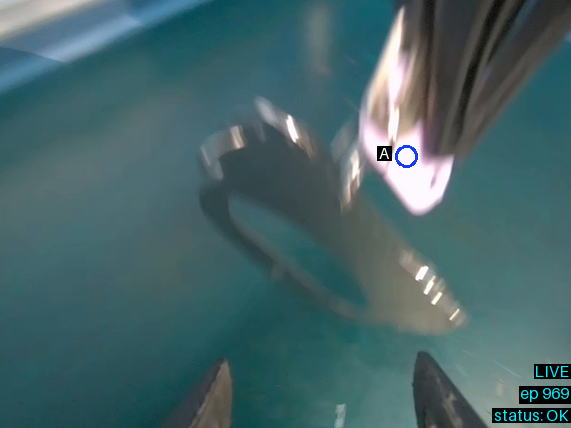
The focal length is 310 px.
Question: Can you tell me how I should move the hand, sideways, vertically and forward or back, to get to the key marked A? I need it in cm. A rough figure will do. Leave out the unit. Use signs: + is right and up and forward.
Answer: [3, 6, 2]

